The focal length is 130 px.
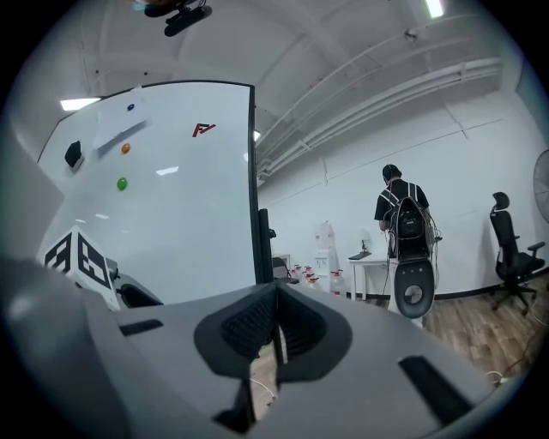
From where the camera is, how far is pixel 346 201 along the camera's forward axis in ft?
7.030

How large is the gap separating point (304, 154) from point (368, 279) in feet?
9.780

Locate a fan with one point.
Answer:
(542, 183)

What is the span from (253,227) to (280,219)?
312.4 cm

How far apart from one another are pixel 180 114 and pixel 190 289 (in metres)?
0.503

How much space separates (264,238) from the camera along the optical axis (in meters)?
0.296

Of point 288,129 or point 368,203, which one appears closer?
point 368,203

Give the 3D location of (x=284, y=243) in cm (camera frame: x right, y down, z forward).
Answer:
(19.3, 63.3, 322.4)

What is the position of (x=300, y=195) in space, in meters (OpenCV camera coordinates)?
(0.559, -0.558, 2.965)

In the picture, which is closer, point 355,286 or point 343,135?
point 355,286

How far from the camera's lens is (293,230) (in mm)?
3035

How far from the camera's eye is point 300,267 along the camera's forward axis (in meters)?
2.555

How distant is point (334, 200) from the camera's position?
7.625 ft

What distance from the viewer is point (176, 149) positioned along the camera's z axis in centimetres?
26.9

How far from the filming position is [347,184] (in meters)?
2.141

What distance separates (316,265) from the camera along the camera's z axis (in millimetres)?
2132

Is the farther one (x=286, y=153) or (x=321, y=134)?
(x=286, y=153)

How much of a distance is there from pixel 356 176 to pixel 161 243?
8.448 feet
